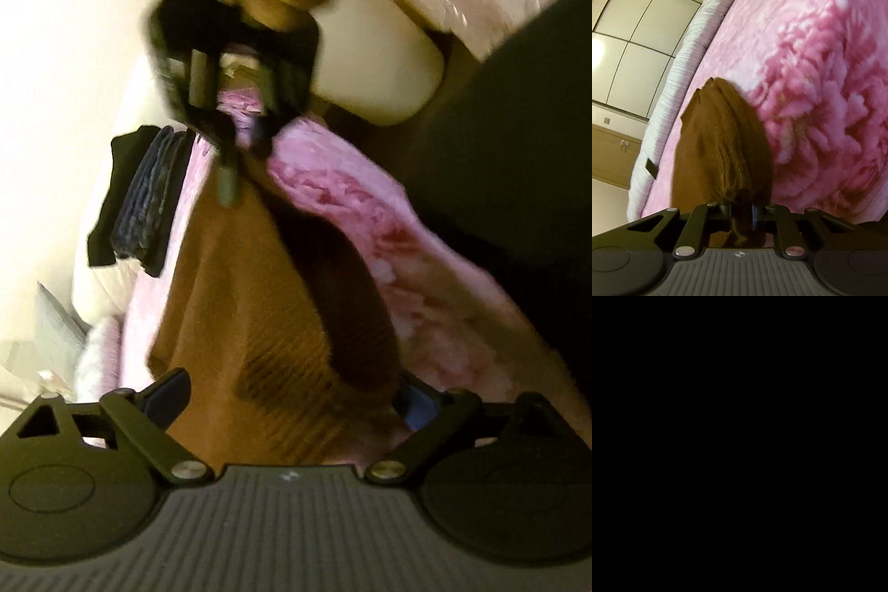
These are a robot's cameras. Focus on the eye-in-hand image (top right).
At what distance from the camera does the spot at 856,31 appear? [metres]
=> I'd estimate 0.13m.
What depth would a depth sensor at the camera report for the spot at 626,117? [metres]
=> Close to 2.07m.
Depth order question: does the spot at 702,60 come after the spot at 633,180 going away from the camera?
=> nope
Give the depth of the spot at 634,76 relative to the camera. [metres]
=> I'd say 1.91m.
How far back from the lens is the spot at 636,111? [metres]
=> 2.10m, roughly.
